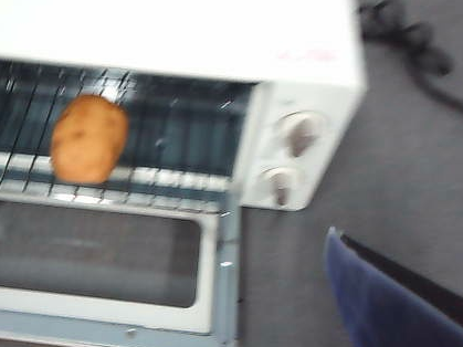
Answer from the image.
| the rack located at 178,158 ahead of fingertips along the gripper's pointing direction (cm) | 37.2 |
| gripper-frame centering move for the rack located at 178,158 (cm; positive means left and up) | (-1.7, -13.2) |
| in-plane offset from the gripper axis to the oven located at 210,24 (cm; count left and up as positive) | (-3.8, +1.8) |
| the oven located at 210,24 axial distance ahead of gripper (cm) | 29.2 |
